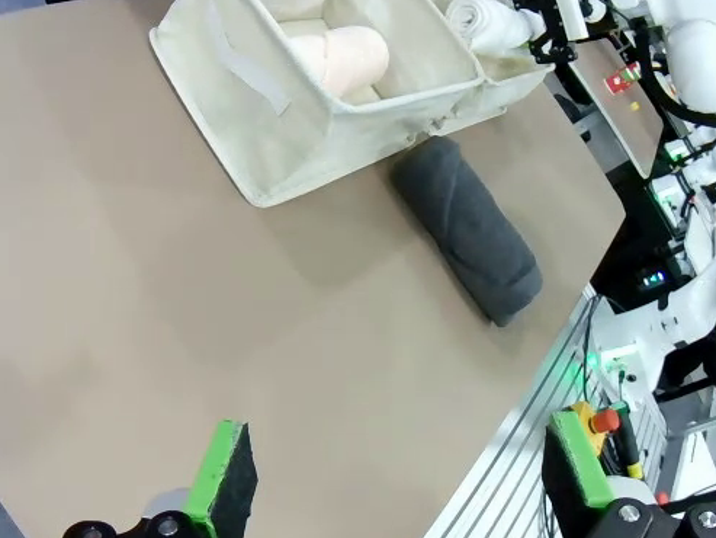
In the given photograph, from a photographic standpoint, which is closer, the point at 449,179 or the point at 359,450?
the point at 359,450

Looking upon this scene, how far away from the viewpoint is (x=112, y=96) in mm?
407

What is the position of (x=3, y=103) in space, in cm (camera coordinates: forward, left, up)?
(33.8, 28.3, 13.2)

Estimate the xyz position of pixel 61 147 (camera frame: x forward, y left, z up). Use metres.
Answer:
(0.361, 0.232, 0.095)

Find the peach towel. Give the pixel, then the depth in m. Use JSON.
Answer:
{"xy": [340, 61], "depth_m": 0.503}

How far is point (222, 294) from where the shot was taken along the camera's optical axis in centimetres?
40.0

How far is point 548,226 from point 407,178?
13.10 inches

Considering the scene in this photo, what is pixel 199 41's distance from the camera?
0.423 meters

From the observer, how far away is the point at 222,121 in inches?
17.18

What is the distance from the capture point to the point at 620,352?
0.969 m

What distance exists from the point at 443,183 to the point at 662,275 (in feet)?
8.366

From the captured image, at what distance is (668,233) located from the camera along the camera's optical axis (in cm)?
180.8

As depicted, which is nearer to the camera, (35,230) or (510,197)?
(35,230)

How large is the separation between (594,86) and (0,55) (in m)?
2.008

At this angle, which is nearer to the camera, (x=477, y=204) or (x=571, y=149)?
(x=477, y=204)

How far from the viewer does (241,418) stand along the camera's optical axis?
0.366m

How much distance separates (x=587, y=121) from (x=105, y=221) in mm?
1960

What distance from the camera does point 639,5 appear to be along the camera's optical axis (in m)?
0.548
